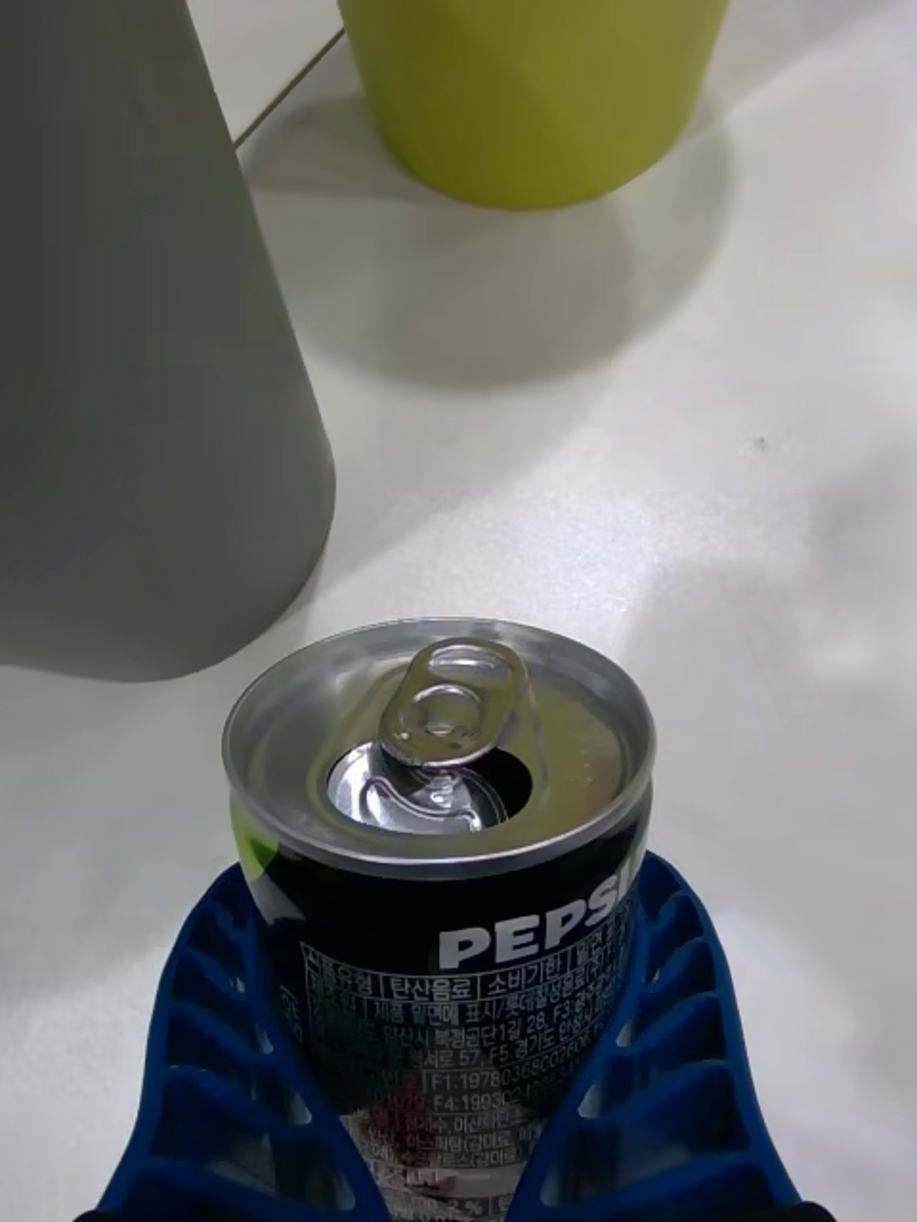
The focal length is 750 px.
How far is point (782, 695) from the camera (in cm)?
27.0
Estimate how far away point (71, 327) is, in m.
0.136
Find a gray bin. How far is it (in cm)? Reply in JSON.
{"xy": [132, 365], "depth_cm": 15.3}
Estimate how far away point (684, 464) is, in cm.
29.7
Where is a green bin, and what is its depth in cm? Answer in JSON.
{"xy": [528, 86], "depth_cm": 27.6}
